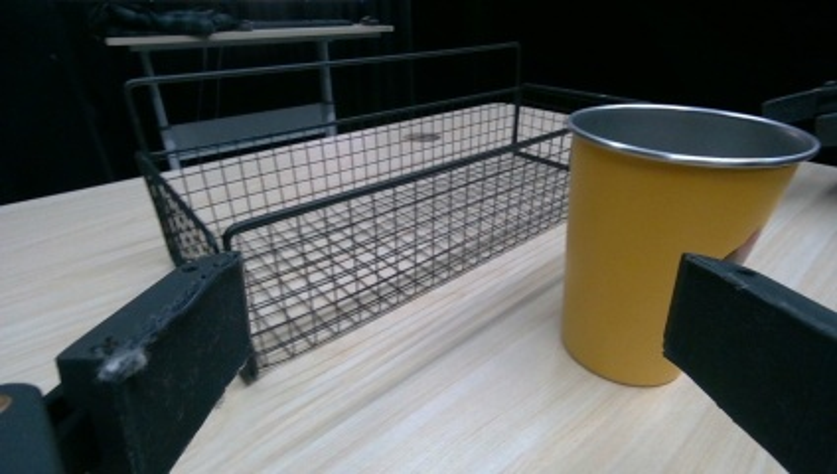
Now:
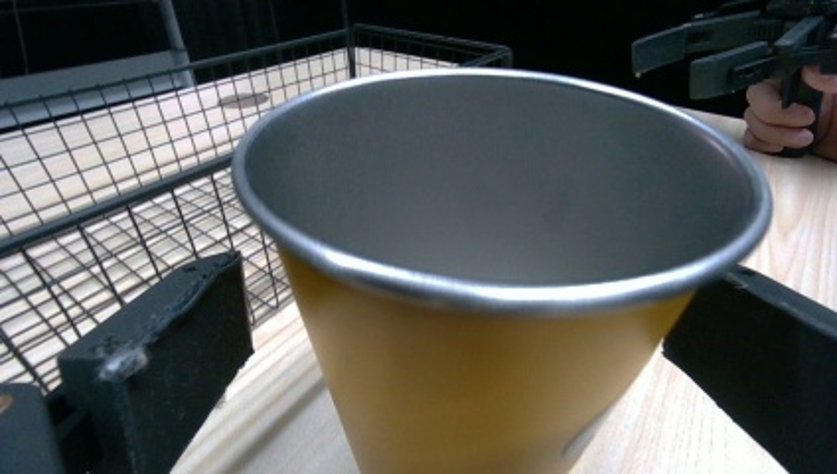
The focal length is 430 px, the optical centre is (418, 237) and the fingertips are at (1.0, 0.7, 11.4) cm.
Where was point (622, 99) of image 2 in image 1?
[744, 120]
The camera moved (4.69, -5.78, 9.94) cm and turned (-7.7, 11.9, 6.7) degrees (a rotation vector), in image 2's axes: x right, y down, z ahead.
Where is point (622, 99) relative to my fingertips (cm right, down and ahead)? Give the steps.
Match in image 1: (744, 120)
Lens distortion: small
Corrected for the turn = (744, 120) rotated by (7.7, -11.9, -6.7) degrees = (616, 43)
Shift in y = 43 - 99 = -56 px
Pixels from centre = 43 - 237 = -194 px
Depth = (focal length * move down - pixels from centre * move ahead) / shift = (430 * (-5.78) - (-194) * 9.94) / (-56) = (-2485.4 - (-1928.36)) / (-56) = -557.04 / (-56) = 9.9 cm
Right of the camera = (x - centre x) * depth / focal length = (622 - 418) * 9.9 / 430 = 4.7 cm
Down from the camera = (y - centre y) * depth / focal length = (99 - 237) * 9.9 / 430 = -3.2 cm
From the fingertips = (right, down, depth) - fingertips = (4.7, -3.2, 9.9) - (1.0, 0.7, 11.4) = (3.7, -3.9, -1.5) cm
Between the fingers? no
